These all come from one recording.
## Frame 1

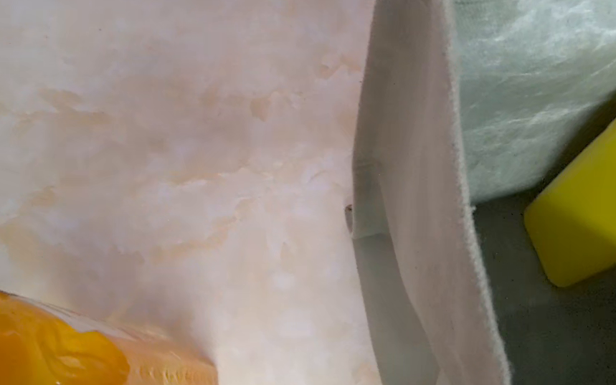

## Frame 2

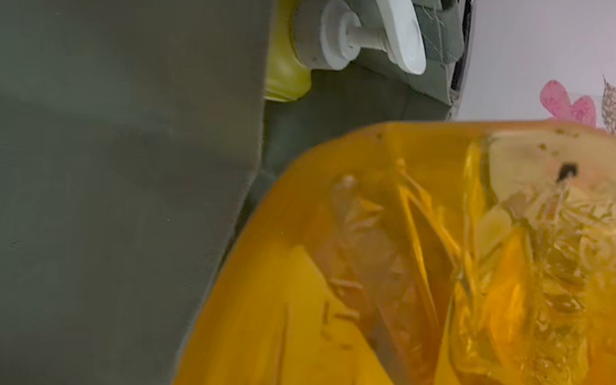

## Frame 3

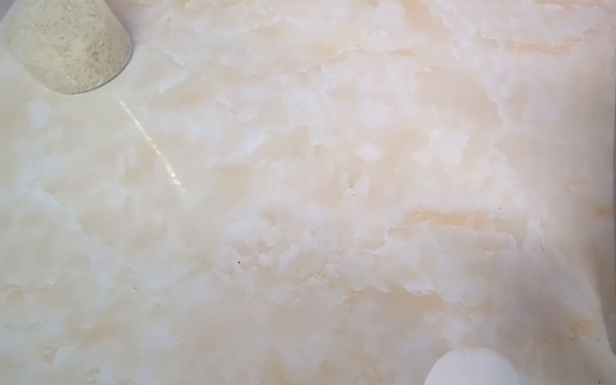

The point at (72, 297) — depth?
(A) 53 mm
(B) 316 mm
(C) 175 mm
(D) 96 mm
B
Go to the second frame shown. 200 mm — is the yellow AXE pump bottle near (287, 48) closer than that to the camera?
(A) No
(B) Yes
A
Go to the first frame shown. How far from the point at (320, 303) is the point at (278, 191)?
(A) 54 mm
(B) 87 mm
B
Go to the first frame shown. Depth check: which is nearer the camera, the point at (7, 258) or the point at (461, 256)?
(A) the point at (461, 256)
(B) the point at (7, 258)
A
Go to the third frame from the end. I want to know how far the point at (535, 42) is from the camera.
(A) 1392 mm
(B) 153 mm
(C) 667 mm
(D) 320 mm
B
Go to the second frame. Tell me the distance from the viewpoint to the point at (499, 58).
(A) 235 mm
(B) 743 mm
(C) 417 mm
B
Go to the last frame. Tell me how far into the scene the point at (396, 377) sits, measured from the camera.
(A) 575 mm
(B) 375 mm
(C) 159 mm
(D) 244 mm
D
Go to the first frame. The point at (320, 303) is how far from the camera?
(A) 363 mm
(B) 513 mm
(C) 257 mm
A
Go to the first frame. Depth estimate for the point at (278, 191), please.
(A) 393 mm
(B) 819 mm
A
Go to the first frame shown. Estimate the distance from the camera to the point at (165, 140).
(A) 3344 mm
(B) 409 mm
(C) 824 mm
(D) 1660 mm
B
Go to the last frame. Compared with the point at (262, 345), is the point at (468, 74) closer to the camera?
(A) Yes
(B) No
B
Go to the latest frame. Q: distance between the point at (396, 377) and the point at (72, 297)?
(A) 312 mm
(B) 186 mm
B
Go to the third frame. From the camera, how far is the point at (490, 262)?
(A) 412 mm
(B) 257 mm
B
